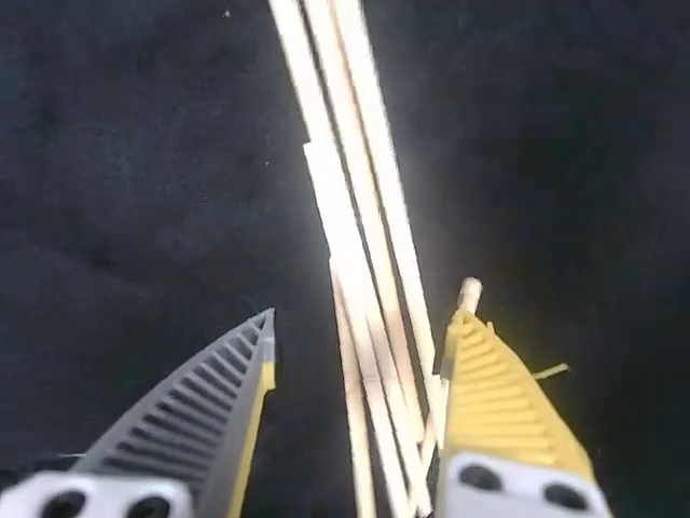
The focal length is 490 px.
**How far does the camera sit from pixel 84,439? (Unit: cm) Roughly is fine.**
17

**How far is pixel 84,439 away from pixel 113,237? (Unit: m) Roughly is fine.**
0.08

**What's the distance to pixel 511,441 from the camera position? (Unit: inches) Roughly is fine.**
3

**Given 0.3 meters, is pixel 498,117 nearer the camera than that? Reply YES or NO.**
YES

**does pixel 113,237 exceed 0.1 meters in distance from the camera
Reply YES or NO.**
YES

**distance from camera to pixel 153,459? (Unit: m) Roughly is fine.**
0.08

